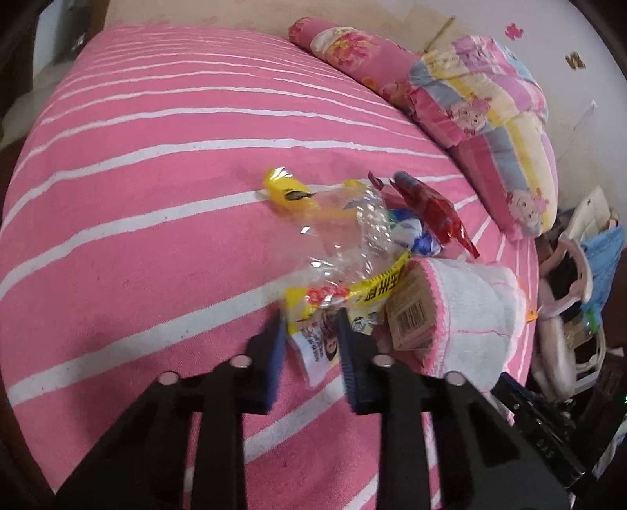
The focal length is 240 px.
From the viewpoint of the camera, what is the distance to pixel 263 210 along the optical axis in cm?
16.0

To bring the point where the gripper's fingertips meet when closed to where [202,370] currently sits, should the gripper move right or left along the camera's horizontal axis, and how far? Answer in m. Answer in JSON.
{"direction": "left", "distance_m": 0.050}

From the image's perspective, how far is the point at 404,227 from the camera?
0.173 meters

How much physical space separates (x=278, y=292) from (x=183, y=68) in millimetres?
362

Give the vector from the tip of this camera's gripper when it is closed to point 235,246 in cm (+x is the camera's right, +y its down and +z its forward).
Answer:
(-4.4, -4.1, 0.5)

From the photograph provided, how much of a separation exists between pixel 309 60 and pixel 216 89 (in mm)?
551

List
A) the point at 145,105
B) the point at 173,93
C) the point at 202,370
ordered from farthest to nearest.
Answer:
the point at 173,93
the point at 145,105
the point at 202,370

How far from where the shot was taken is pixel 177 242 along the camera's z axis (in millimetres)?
119

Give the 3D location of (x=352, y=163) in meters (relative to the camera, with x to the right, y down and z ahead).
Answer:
(0.046, -0.106, 0.259)

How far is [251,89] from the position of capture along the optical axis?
26.5 cm

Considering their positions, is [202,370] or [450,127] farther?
[450,127]

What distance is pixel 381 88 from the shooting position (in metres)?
0.590

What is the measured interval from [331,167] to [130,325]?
218mm

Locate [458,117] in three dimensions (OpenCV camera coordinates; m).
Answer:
(0.367, -0.347, 0.449)

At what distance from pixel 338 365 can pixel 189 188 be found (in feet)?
0.472

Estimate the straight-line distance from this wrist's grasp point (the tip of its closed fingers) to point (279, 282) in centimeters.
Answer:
2.8

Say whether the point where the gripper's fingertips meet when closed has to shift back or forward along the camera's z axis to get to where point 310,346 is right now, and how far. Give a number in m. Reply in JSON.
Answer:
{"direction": "back", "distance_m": 0.021}

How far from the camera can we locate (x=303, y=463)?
87mm

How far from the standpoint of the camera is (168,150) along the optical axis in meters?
0.149

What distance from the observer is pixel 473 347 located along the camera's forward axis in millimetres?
113

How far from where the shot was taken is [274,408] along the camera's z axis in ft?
0.325

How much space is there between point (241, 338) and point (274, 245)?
6.2 cm

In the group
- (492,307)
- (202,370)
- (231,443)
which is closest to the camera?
(231,443)

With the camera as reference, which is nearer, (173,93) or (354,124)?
(173,93)

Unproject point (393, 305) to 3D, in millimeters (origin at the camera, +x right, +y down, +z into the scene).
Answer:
(51, 30, 142)
